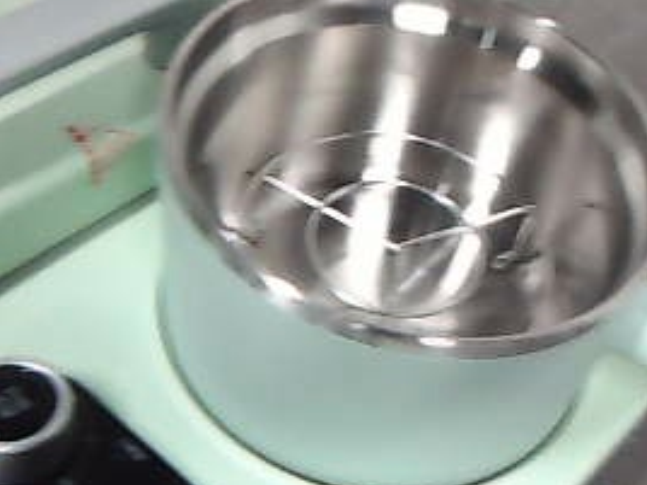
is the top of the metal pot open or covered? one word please open
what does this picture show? a close-up looking down into a shiny metal pot set in a mint green appliance.
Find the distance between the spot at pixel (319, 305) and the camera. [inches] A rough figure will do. 11
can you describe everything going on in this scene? a shiny metal pot with a pale green outside sits in a matching pale green base, with a thin wire rack or wire shape visible inside it. at the lower left there's a black round knob with a silver rim on a dark panel. a reddish-brown mark shows on the green surface at the left.
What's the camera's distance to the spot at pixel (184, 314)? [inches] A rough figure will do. 13
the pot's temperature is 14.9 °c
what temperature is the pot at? 14.9 °c
